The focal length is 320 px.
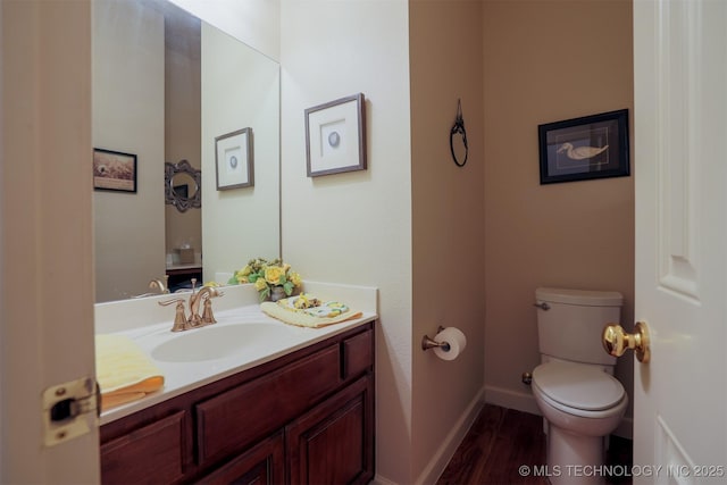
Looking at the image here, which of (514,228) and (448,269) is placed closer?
(448,269)

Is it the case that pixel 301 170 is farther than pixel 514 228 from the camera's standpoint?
No

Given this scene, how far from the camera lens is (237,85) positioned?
1590mm

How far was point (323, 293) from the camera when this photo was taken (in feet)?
5.03

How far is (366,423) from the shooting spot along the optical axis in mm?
1343

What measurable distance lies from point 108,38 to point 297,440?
1.54m

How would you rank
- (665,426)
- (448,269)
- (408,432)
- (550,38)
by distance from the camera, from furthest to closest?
(550,38) > (448,269) > (408,432) > (665,426)

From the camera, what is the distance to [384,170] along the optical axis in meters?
1.34

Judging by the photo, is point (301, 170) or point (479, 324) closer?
point (301, 170)

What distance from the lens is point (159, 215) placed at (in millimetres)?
1301

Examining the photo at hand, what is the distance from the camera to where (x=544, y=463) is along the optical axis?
157 cm

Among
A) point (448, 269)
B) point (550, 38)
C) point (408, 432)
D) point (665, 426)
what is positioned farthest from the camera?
point (550, 38)

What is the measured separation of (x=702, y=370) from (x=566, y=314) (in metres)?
1.51

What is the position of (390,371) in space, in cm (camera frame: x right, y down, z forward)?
(11, 56, 136)

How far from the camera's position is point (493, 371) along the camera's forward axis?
84.9 inches

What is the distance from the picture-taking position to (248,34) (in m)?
1.59

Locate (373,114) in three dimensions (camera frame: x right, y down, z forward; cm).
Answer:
(4, -56, 138)

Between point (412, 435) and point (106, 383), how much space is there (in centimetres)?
111

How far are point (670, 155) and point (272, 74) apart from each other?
1729 mm

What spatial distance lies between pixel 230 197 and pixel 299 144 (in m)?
0.44

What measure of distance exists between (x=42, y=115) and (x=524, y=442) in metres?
2.24

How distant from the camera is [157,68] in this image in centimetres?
130

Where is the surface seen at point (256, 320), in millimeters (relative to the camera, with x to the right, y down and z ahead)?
(-451, 330, 1328)
